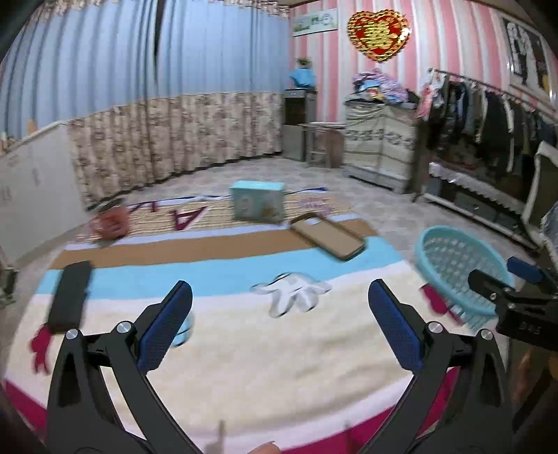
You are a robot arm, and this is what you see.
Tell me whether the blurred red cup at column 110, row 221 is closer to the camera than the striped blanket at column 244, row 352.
no

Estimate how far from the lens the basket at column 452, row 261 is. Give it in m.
0.387 meters

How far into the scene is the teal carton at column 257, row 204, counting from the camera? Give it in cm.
43.9 centimeters

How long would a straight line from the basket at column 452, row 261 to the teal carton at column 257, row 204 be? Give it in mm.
482 millimeters

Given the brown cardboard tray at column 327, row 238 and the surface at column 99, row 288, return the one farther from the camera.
the brown cardboard tray at column 327, row 238

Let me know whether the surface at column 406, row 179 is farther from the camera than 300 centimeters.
no

